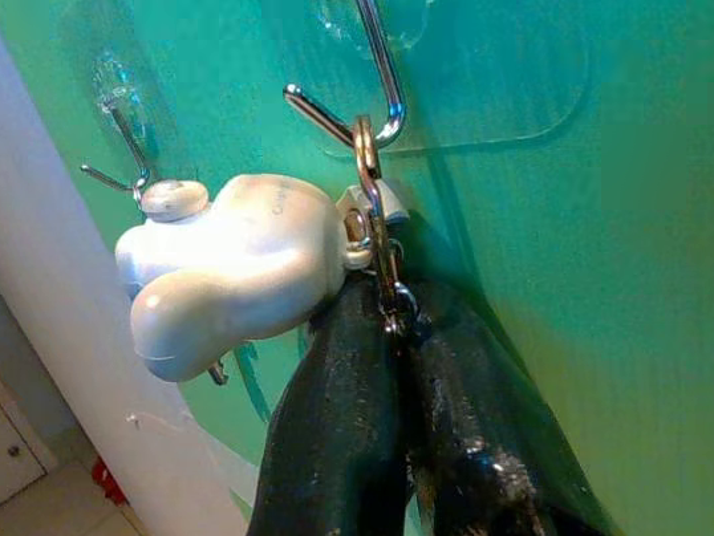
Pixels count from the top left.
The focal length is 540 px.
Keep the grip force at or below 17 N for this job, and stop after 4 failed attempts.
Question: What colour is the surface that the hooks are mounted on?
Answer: The surface behind the hooks is green.

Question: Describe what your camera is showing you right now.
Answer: I'm looking closely at an upright panel with metal hooks stuck to it by clear adhesive pads. A rounded, glossy keychain charm hangs there by metal rings, and two dark gripper fingers reach up towards it. Part of a tiled floor is visible in the lower left corner.

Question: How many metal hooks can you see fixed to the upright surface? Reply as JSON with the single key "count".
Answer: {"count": 2}

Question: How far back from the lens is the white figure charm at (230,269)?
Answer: about 8.2 cm

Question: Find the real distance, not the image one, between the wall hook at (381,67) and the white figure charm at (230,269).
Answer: about 3.9 cm

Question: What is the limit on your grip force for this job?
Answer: 17 N at most.

